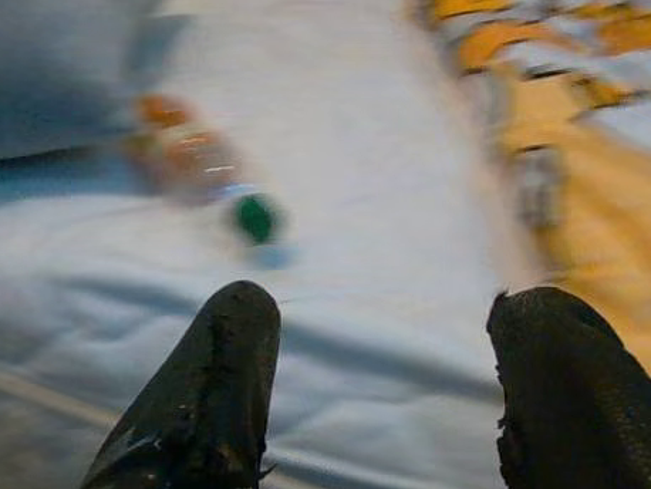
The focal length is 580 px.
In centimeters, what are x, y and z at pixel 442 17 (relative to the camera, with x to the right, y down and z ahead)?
(13.4, -25.8, 66.9)

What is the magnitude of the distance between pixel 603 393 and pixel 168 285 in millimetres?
354

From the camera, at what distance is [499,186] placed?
0.466 metres

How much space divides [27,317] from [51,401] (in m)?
0.072

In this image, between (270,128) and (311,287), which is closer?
(311,287)

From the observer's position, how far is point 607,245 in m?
0.337

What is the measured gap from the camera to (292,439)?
1.184 ft

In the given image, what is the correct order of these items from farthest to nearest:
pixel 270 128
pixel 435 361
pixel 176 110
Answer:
pixel 270 128 > pixel 176 110 > pixel 435 361

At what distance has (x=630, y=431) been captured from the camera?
2.41 inches

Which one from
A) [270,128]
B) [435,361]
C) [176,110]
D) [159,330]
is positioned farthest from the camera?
[270,128]

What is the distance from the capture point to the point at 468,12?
25.15 inches

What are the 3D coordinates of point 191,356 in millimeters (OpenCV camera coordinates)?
(-17, 14, 74)

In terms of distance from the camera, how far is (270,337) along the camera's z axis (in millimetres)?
91

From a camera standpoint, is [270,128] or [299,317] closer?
[299,317]

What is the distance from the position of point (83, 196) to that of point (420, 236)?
0.262m

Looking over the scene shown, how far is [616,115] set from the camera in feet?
1.446

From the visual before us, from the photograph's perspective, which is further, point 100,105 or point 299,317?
point 100,105

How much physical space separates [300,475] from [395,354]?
10.3cm

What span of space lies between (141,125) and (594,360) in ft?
1.376

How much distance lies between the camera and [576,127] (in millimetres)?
429

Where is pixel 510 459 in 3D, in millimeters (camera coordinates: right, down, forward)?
(29, 34, 90)

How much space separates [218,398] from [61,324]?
0.383 meters

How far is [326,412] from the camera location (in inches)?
13.87
